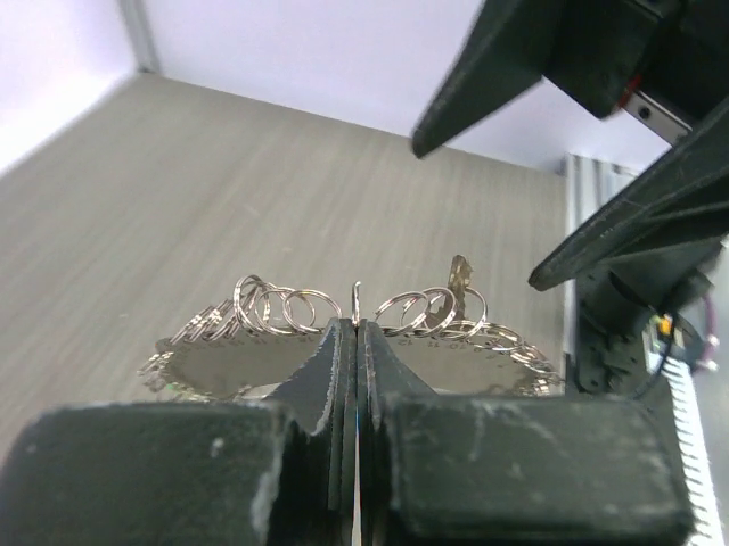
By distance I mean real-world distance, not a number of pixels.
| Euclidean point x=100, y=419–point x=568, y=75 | 0.22 m |
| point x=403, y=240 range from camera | 0.54 m |
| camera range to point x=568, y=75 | 0.20 m |
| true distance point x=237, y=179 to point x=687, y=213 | 0.52 m |
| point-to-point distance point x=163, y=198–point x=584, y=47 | 0.50 m |
